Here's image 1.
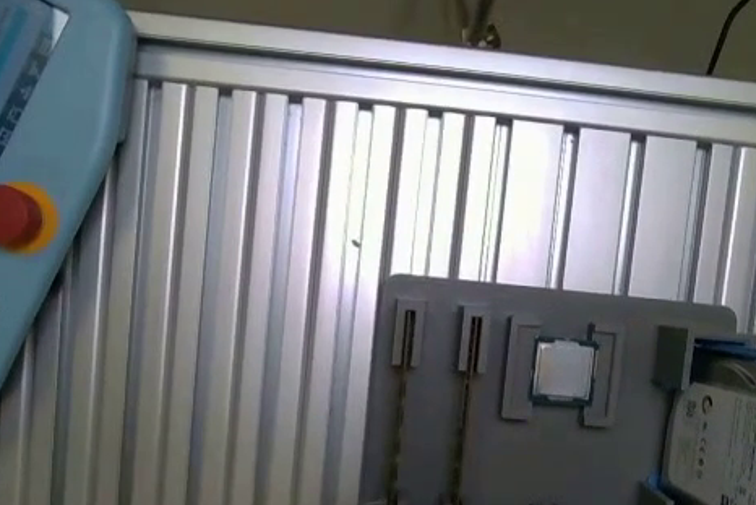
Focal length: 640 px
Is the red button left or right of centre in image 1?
left
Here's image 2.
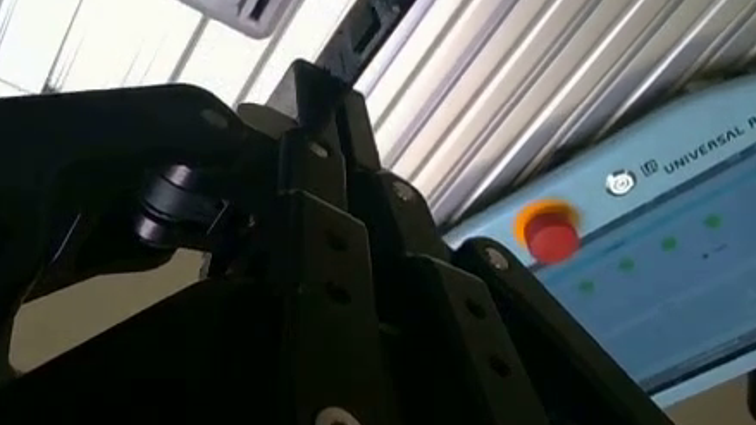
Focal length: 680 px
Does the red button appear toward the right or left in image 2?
right
